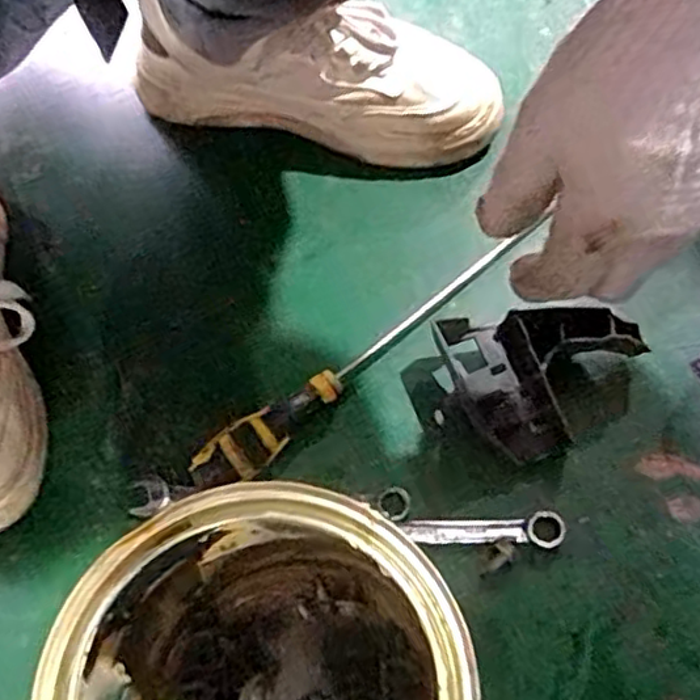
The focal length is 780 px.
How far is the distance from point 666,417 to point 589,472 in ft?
0.205

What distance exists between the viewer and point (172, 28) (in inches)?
20.32

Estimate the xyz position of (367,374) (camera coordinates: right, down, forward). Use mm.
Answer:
(11, 16, 499)

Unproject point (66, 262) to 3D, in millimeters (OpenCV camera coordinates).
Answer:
(-198, -60, 551)

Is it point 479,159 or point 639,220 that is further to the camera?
point 479,159

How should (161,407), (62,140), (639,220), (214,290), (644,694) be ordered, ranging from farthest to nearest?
(62,140), (214,290), (161,407), (644,694), (639,220)

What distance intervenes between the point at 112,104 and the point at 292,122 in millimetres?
151

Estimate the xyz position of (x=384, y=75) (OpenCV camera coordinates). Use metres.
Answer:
(0.024, -0.183, 0.533)

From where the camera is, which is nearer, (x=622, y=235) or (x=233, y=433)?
(x=622, y=235)

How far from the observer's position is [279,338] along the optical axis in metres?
0.514

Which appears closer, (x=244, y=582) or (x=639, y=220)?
(x=639, y=220)

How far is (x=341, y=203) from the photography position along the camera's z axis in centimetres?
56.1

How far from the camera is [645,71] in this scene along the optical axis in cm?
26.4

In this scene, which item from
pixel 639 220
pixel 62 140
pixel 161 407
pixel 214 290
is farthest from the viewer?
pixel 62 140

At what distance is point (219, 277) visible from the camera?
21.57 inches

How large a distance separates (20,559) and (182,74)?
0.339 metres

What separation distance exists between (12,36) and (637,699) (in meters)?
0.489

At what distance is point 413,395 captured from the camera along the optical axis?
0.491m

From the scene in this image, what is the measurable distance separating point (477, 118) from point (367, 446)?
0.244 metres

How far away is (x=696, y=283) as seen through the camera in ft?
1.718

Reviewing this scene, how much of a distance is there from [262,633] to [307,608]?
0.028 metres

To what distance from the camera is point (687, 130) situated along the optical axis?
0.266 metres

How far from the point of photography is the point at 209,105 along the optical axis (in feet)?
1.890
